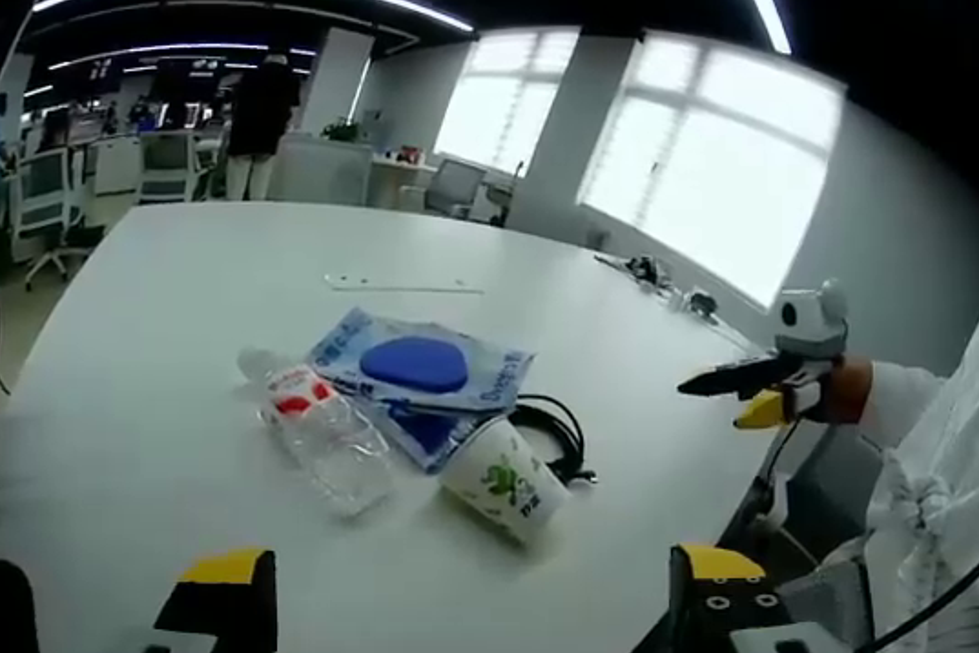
Operator: teleop here, will the paper cup at (494,471) fit between the pads at 200 mm open? Return a boolean.
Robot: true
